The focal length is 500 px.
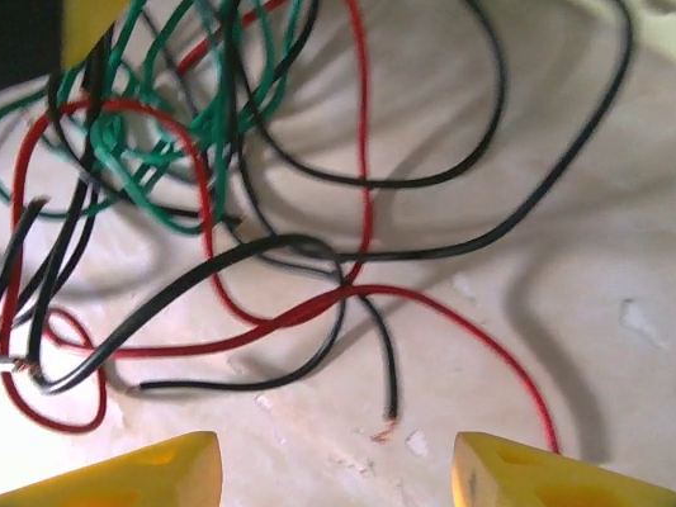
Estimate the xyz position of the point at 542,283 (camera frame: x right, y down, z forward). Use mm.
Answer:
(63, 9, 154)

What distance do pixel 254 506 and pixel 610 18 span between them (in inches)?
7.82

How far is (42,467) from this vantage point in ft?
0.653

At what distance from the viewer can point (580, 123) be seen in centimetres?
15.3

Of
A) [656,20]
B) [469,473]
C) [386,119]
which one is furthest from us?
[386,119]

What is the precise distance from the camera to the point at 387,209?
0.550 feet

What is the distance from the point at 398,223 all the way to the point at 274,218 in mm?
44

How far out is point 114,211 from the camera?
19.4 cm

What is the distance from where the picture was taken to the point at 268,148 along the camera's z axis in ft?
0.588

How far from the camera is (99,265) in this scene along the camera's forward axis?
7.68 inches

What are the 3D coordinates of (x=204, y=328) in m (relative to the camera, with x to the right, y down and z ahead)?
(-0.049, 0.028, 0.183)

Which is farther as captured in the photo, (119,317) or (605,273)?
(119,317)

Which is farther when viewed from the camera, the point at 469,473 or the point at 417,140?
the point at 417,140

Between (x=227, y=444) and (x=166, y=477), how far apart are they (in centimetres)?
11.5

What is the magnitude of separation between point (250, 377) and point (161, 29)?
130 mm

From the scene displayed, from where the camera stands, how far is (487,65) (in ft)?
0.528

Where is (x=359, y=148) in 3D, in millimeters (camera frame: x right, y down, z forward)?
(7, -35, 170)

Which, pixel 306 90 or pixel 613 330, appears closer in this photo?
pixel 613 330

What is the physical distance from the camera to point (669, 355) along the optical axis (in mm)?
145

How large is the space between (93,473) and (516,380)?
12.5cm

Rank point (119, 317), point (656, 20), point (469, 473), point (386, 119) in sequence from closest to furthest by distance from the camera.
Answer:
point (469, 473) → point (656, 20) → point (386, 119) → point (119, 317)

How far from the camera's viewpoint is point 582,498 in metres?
0.071

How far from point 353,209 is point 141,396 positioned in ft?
0.354
